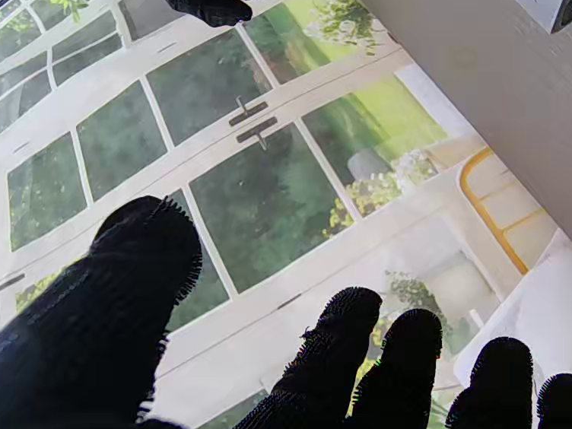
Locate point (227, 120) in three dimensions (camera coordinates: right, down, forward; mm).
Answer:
(-95, -156, 714)

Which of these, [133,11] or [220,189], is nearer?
[220,189]

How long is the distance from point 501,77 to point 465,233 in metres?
0.210

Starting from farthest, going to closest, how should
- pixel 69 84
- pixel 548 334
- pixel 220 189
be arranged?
pixel 69 84 → pixel 220 189 → pixel 548 334

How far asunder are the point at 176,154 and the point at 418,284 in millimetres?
457

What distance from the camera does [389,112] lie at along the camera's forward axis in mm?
618

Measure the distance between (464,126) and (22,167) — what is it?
0.831 m

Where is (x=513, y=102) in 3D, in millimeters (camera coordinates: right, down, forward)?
(233, -116, 400)

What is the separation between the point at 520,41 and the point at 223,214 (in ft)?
1.524

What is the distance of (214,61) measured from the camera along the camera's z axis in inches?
31.03

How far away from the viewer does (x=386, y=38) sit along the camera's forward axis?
0.674 m

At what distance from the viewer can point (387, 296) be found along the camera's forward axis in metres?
0.544

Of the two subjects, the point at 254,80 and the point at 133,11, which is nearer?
the point at 254,80

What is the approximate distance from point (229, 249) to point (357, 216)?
200mm

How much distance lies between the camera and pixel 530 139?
0.410 metres

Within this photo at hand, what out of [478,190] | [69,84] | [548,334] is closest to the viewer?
[548,334]

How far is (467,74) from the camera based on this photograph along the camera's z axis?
473 millimetres

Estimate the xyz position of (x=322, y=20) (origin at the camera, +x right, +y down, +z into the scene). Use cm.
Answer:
(6.6, -34.0, 73.0)

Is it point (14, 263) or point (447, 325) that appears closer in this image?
point (447, 325)

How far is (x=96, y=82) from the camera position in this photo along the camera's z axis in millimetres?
902

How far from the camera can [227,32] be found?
0.805m

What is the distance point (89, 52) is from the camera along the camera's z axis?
949 mm

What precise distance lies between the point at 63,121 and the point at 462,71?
77.2cm
